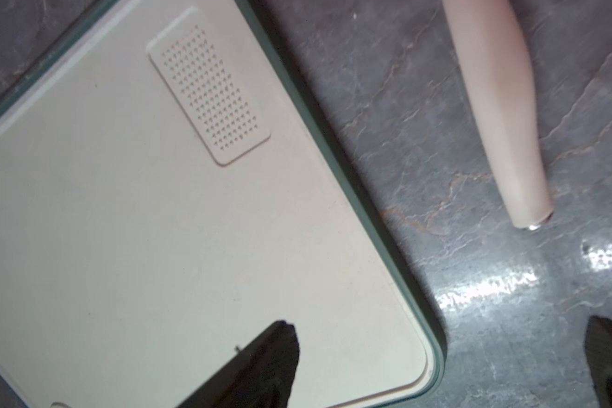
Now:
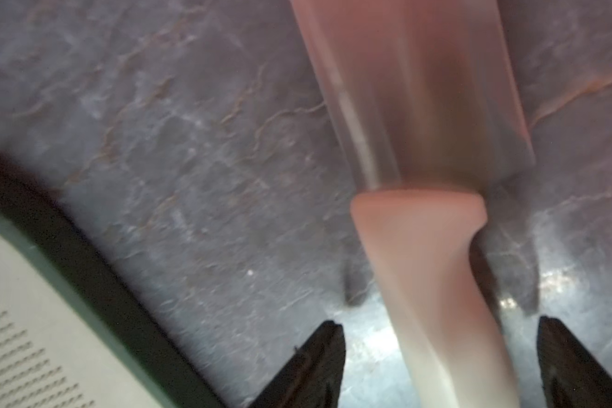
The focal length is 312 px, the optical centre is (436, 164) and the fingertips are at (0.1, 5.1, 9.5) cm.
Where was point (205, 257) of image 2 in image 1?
[328, 6]
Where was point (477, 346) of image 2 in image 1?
[506, 29]
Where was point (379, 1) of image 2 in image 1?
out of view
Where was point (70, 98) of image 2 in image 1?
out of view
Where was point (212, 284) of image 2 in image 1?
[330, 27]
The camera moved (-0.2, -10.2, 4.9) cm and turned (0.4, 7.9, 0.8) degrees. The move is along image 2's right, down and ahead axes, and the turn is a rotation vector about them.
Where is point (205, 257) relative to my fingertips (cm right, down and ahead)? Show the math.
In image 1: (328, 6)
Lens distortion: small, but non-square pixels can throw off triangulation
Depth by eye ≈ 10.2 cm
Right of the camera ≈ -7.6 cm
Down from the camera ≈ 2.8 cm
From the fingertips = (right, down, depth) - fingertips = (-7.6, 2.8, 10.2) - (0.1, 5.1, 9.5) = (-7.7, -2.3, 0.7) cm
Would the fingertips close on that exact spot? no
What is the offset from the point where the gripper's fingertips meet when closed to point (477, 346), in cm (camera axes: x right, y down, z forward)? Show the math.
In image 1: (506, 29)
Lens distortion: small, but non-square pixels can throw off triangulation
Depth by eye ≈ 8.5 cm
Right of the camera ≈ 1.1 cm
Down from the camera ≈ 4.6 cm
From the fingertips = (right, down, depth) - fingertips = (1.1, 4.6, 8.5) - (0.1, 5.1, 9.5) = (1.0, -0.5, -1.0) cm
Would the fingertips close on that exact spot? yes
